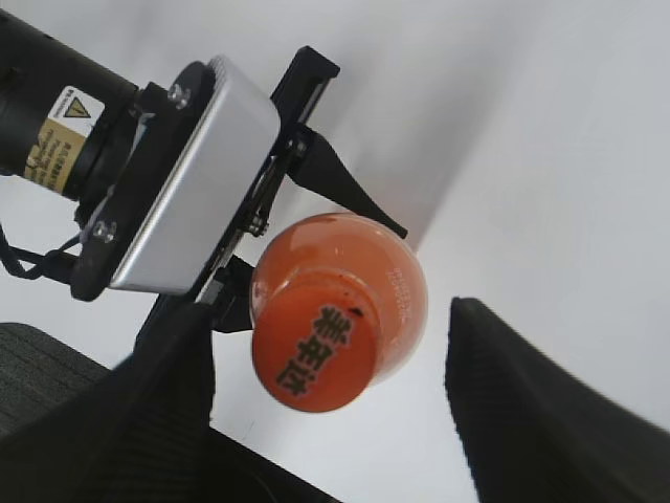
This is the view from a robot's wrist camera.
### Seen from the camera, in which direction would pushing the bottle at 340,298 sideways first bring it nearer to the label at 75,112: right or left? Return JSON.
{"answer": "left"}

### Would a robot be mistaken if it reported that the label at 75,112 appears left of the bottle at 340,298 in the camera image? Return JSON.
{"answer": "no"}

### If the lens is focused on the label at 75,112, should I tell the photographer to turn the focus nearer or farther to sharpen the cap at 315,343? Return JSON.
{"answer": "nearer"}

